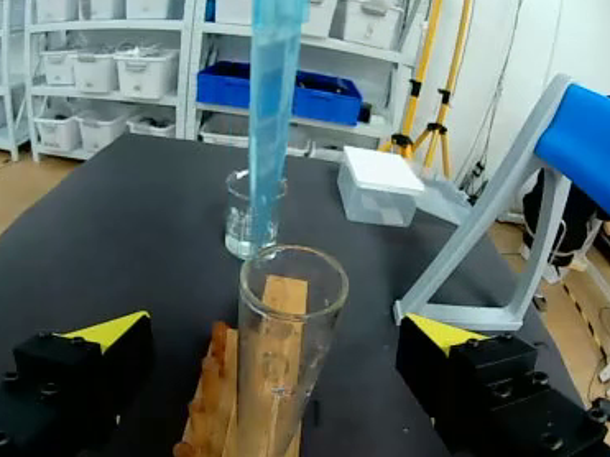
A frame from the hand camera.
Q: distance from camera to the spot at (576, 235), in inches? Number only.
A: 48
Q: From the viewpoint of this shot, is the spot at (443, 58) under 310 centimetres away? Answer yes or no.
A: yes
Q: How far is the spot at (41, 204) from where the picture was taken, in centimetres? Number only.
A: 38
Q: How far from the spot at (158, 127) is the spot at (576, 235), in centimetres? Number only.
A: 228
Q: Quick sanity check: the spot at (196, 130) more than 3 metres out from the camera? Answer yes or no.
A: no
